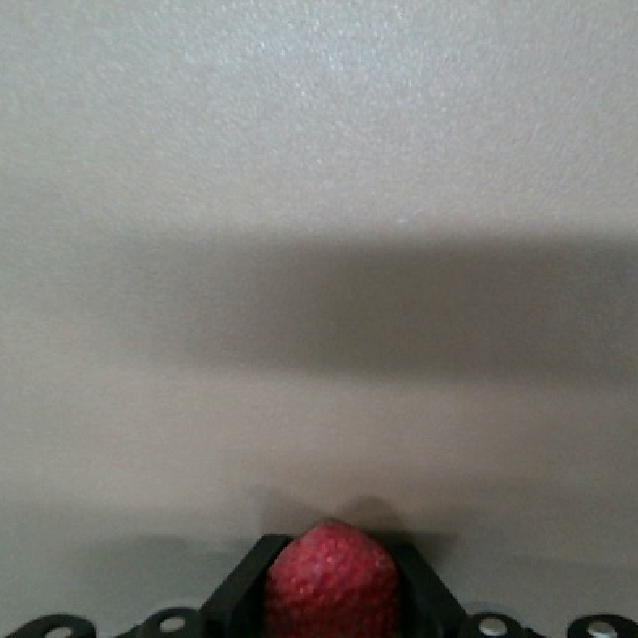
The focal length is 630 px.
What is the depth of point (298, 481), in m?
0.146
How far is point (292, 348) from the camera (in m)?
0.137
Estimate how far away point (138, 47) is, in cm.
12.4
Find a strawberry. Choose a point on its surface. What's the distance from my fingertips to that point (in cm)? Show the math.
Where the fingertips would meet: at (336, 571), depth: about 16.4 cm
Strawberry: at (329, 595), depth: about 12.2 cm
Ahead = object depth - fingertip depth = 12.2 - 16.4 = -4.2 cm
Right of the fingertips: about 0.1 cm
Down from the fingertips: about -1.1 cm
Distance = sqrt(ahead^2 + right^2 + down^2) = sqrt((-4.2)^2 + 0.1^2 + (-1.1)^2) = 4.3 cm
